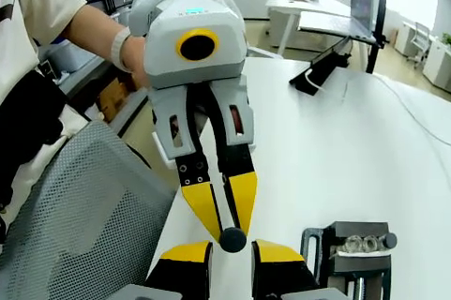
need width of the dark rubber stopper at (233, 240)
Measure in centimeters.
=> 1.7 centimeters
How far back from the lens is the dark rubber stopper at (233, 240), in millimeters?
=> 118 millimeters
